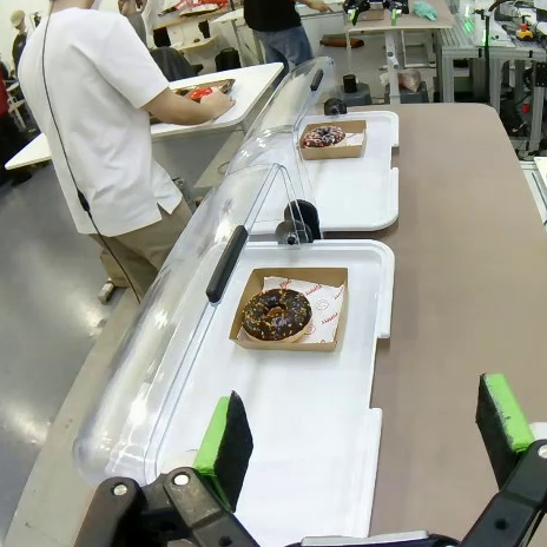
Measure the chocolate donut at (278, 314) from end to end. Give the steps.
Actual size ~ 9.2 cm
Opposite edges: (242, 315), (311, 315)
Size in the image = 311 - 242 = 69 px
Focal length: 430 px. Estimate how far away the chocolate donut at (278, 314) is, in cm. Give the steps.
Distance from the camera = focal length * actual size / size in the image = 430 * 9.2 / 69 = 57.3 cm
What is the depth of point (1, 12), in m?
3.097
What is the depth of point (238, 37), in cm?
338.5
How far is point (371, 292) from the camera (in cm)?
58.8
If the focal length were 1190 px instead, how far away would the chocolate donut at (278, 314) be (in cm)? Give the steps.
Distance from the camera = focal length * actual size / size in the image = 1190 * 9.2 / 69 = 158.7 cm
